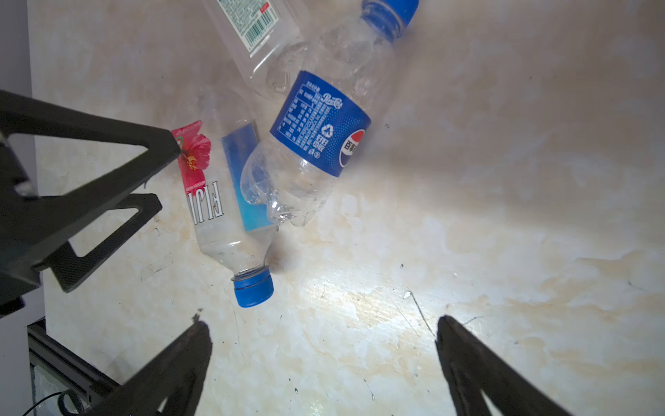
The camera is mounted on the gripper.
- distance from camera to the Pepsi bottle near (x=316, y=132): 13.6 centimeters
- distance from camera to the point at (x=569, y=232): 14.1 centimeters
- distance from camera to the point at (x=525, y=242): 14.9 centimeters
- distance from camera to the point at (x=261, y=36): 14.1 centimeters
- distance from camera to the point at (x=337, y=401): 20.8 centimeters
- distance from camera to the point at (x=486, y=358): 6.8 centimeters
